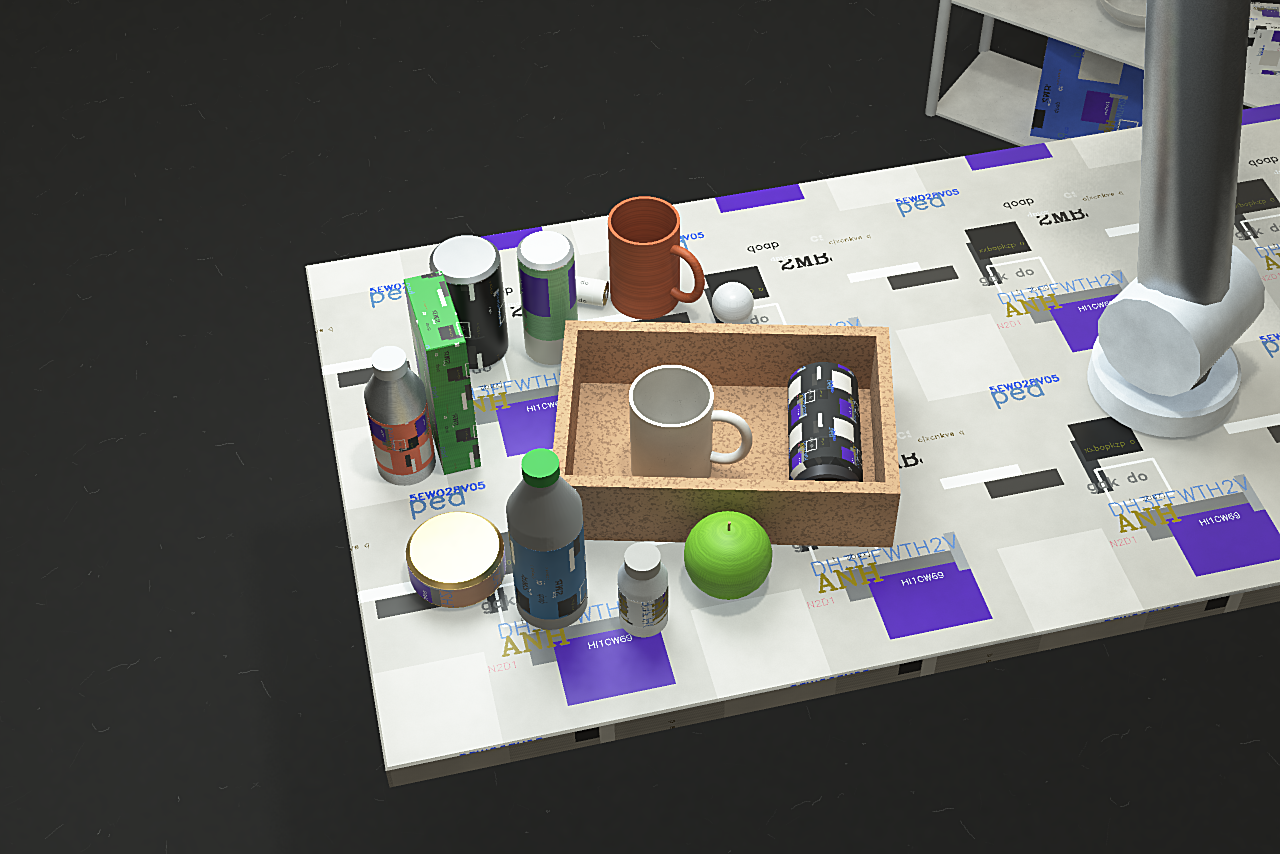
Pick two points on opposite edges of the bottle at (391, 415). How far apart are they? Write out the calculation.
True size ≈ 5.3 cm
Edges: (368, 420), (427, 410)
Size in the image = √((427 - 368)² + (420 - 410)²) = 60 px
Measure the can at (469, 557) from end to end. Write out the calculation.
True size ≈ 8.3 cm
Edges: (407, 565), (504, 554)
Size in the image = √((504 - 407)² + (565 - 554)²) = 98 px
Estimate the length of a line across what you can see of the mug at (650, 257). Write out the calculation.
True size ≈ 8.3 cm
Edges: (609, 259), (693, 255)
Size in the image = √((693 - 609)² + (259 - 255)²) = 84 px
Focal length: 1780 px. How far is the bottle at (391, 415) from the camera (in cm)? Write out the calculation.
Distance = focal length · true size / size in the image = 1780 · 5.3 / 60 = 157.2 cm
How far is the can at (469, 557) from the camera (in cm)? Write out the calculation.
Distance = focal length · true size / size in the image = 1780 · 8.3 / 98 = 150.8 cm
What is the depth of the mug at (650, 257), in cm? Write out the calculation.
Distance = focal length · true size / size in the image = 1780 · 8.3 / 84 = 175.9 cm
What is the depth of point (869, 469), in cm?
163.2
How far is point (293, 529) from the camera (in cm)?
238.8
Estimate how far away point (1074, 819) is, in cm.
208.5
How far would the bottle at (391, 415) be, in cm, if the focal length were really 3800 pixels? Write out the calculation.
Distance = focal length · true size / size in the image = 3800 · 5.3 / 60 = 335.7 cm
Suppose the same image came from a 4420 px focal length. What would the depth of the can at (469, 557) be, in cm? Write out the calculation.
Distance = focal length · true size / size in the image = 4420 · 8.3 / 98 = 374.3 cm
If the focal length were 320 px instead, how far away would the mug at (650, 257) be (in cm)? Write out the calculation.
Distance = focal length · true size / size in the image = 320 · 8.3 / 84 = 31.6 cm
